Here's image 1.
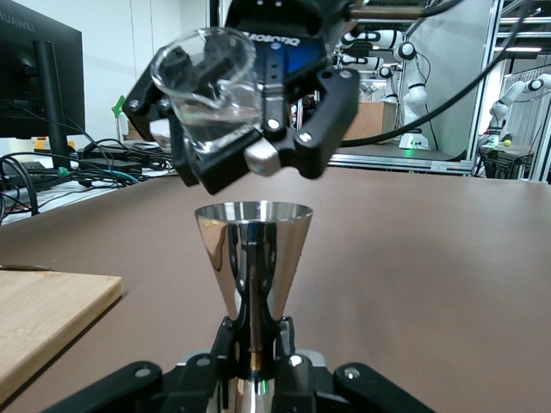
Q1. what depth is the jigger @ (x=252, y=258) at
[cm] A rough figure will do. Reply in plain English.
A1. Relative to the camera, the jigger @ (x=252, y=258) sits at a depth of 12 centimeters.

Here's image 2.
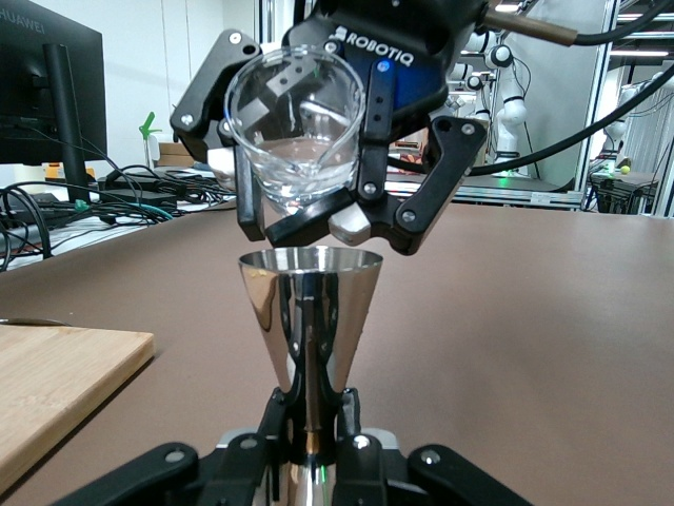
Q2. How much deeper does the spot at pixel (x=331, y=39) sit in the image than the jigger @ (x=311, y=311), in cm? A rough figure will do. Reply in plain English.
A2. Taking the jigger @ (x=311, y=311) as the reference, the spot at pixel (x=331, y=39) is farther away by 9 centimeters.

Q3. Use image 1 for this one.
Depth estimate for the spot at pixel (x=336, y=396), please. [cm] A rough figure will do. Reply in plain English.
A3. The depth of the spot at pixel (x=336, y=396) is 11 centimeters.

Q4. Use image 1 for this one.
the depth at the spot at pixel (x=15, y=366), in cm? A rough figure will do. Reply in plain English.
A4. The camera sees the spot at pixel (x=15, y=366) at a depth of 21 centimeters.

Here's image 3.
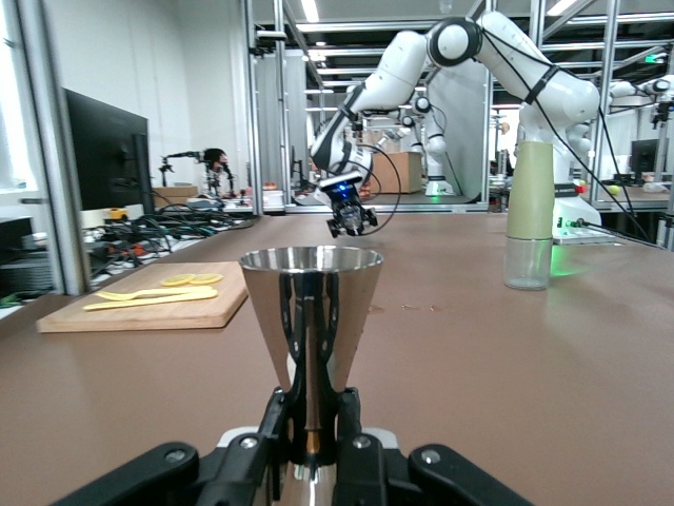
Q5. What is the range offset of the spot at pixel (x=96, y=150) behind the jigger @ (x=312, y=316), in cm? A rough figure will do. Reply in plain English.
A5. The range offset of the spot at pixel (x=96, y=150) beyond the jigger @ (x=312, y=316) is 106 centimeters.

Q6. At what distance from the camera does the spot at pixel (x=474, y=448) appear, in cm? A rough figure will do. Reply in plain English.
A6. Along the camera's viewing axis, the spot at pixel (x=474, y=448) is 29 centimeters out.

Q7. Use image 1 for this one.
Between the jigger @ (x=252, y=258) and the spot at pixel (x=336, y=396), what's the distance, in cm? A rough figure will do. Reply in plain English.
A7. The actual distance between the jigger @ (x=252, y=258) and the spot at pixel (x=336, y=396) is close to 5 centimeters.

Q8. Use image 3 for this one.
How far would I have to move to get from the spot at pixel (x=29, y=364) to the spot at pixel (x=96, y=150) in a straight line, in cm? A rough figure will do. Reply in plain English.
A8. The estimated distance from the spot at pixel (x=96, y=150) to the spot at pixel (x=29, y=364) is 94 centimeters.

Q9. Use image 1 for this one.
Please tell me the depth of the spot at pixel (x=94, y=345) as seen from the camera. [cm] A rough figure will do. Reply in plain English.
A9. The range from the camera to the spot at pixel (x=94, y=345) is 25 centimeters.

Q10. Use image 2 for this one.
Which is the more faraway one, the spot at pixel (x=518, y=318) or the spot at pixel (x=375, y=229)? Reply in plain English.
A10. From the camera's viewpoint, the farther of the spot at pixel (x=518, y=318) and the spot at pixel (x=375, y=229) is the spot at pixel (x=518, y=318).

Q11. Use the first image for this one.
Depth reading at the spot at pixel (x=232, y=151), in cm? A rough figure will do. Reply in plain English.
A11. As far as I can tell, the spot at pixel (x=232, y=151) is 18 centimeters from the camera.

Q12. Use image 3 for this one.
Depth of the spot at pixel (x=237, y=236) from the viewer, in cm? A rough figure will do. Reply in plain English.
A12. The z-distance from the camera to the spot at pixel (x=237, y=236) is 134 centimeters.

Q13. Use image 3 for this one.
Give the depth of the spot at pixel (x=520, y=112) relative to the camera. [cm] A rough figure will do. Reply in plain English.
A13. Seen from the camera, the spot at pixel (x=520, y=112) lies at a depth of 105 centimeters.

